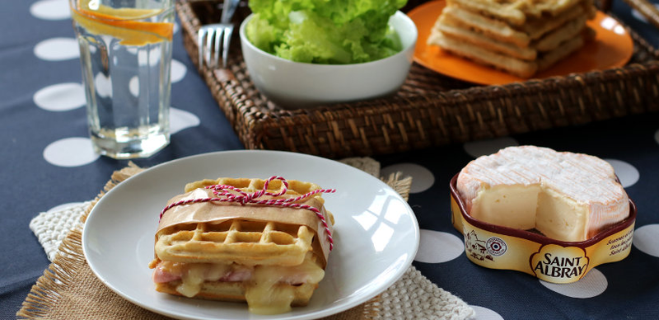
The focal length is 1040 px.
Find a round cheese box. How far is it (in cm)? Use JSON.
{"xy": [539, 247], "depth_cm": 66.4}
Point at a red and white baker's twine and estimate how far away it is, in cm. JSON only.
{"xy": [255, 195], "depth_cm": 65.7}
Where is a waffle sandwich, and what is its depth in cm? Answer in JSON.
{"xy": [245, 243], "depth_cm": 61.3}
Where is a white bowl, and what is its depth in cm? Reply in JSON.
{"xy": [329, 77], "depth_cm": 80.9}
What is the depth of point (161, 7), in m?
0.779
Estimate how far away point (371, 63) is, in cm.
80.8
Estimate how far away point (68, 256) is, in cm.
68.2
